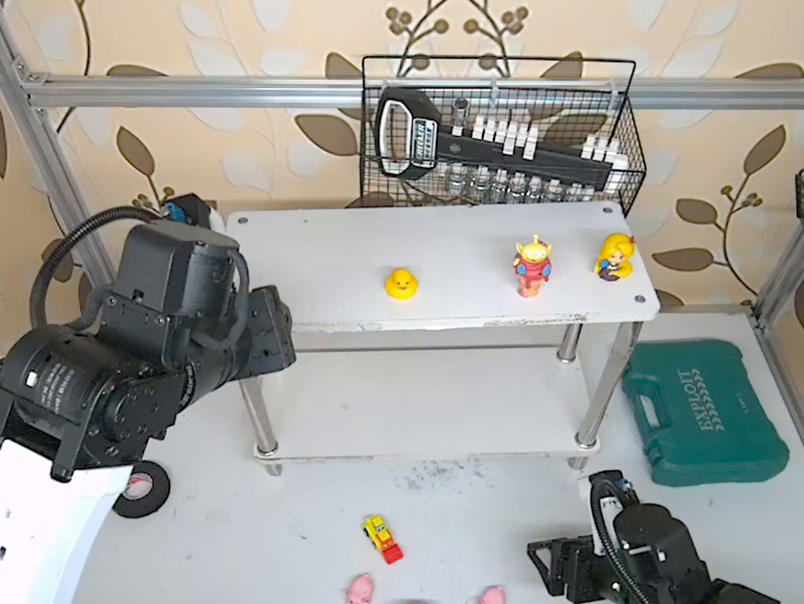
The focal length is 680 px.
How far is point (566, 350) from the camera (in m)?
1.05
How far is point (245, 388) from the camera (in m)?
0.83
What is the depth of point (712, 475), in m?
0.97
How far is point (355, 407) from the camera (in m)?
1.01
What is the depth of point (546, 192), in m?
0.89
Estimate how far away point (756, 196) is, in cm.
107.3
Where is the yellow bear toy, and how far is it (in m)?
(612, 261), 0.760 m
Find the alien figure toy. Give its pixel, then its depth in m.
(533, 268), 0.717 m
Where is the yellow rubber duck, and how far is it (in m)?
(400, 284), 0.739 m
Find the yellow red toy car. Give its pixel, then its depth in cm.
(379, 529), 93.0 cm
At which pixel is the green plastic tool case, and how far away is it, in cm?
(696, 412), 101.1 cm
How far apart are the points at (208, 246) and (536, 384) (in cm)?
71.4
